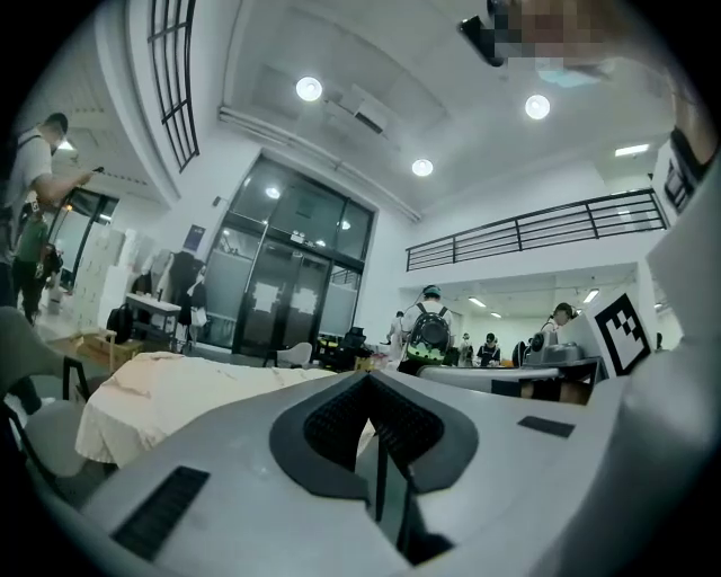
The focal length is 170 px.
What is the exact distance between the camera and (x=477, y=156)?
2833 millimetres

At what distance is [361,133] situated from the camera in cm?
302.7

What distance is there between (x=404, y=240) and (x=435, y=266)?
1.49 metres

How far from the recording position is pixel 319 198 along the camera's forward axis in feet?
13.32

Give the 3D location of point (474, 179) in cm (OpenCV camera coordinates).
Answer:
(274.7, -272.9, 340.9)

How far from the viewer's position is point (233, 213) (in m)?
2.81

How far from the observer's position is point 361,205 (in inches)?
187.76

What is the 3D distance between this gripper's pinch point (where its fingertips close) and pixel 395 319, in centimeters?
372.4

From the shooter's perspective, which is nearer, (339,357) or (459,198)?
(339,357)

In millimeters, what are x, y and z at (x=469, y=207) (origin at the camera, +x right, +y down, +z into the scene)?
(2631, -2040, 3691)

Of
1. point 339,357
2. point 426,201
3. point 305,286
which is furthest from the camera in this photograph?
point 426,201

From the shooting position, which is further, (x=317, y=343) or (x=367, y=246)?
(x=367, y=246)

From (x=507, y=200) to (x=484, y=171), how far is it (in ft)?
3.00

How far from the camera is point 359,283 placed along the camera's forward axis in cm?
455.0

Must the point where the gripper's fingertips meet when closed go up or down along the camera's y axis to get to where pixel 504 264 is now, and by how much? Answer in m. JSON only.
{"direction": "up", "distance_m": 0.522}

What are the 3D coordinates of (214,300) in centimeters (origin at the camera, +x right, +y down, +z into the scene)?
(-288.2, 23.2, 263.1)

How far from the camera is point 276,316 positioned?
10.899ft

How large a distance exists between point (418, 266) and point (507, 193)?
2.93 meters

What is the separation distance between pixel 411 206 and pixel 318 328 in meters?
4.51

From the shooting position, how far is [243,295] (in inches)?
116.00

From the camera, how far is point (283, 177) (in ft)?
11.54

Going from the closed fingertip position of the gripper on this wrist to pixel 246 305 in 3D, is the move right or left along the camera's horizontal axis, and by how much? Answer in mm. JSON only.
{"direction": "left", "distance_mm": 2375}

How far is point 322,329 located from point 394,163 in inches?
174.89

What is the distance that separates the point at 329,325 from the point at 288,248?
2.02 meters

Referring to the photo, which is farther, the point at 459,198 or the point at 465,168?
the point at 459,198

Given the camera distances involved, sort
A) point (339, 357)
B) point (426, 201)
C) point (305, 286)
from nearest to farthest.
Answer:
point (339, 357) → point (305, 286) → point (426, 201)

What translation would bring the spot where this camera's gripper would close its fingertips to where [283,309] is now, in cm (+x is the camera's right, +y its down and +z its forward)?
(-175.3, 39.7, 329.8)
